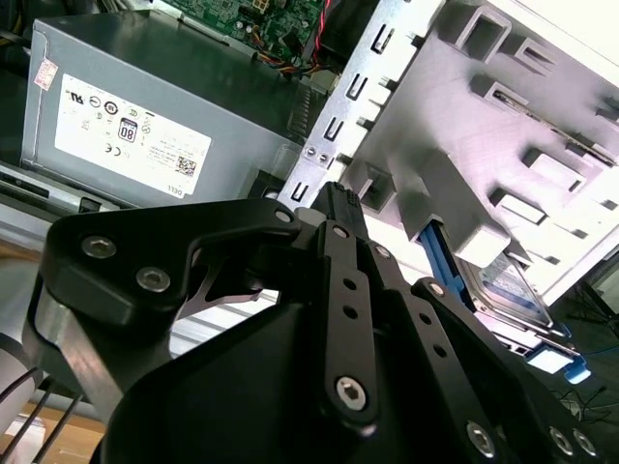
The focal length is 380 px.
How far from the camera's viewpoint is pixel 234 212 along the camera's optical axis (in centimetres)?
10.6

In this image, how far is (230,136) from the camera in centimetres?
20.1

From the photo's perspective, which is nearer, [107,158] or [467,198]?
[107,158]

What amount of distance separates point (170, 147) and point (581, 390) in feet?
7.114

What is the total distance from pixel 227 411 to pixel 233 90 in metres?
0.203

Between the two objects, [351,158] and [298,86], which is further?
[351,158]

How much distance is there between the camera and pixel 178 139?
0.666ft

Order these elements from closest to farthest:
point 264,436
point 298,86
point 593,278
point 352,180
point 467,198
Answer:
point 264,436 → point 467,198 → point 298,86 → point 352,180 → point 593,278

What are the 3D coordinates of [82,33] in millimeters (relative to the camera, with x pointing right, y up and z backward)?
(-112, 97, -187)

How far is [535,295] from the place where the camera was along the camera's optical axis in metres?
0.330

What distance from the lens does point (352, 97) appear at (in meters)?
0.174

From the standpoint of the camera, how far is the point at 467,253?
252mm

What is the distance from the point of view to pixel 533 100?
330mm

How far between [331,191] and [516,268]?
283 mm

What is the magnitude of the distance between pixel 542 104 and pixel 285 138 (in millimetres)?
260

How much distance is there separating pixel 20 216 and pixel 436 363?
9.33 inches

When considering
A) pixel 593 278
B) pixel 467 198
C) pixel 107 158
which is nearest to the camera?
pixel 107 158

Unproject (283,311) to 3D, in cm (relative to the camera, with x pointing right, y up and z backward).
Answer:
(-0.6, -1.9, -8.7)

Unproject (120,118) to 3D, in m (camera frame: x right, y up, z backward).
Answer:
(-0.098, 0.058, -0.198)

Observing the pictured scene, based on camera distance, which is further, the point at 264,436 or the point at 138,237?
the point at 138,237

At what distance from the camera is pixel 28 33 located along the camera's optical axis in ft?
1.015

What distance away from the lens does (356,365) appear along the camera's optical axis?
0.070 metres

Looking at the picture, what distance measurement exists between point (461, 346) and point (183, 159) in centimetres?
16.7
